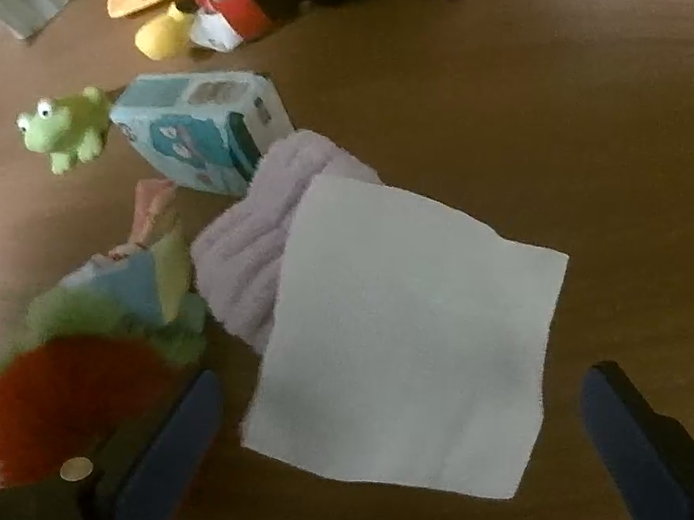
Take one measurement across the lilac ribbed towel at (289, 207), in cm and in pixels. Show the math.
Actual span: about 5.5 cm
Edges: (214, 318), (334, 143)
Span in pixels = sqrt((334 - 214)^2 + (318 - 143)^2) = 212 px
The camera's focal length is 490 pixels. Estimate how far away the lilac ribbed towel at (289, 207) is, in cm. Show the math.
Distance = focal length * actual span / span in pixels = 490 * 5.5 / 212 = 12.7 cm
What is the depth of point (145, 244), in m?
0.159
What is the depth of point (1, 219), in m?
0.240
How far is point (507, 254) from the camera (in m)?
0.127
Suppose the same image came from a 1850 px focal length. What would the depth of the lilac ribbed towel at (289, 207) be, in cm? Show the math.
Distance = focal length * actual span / span in pixels = 1850 * 5.5 / 212 = 48.0 cm
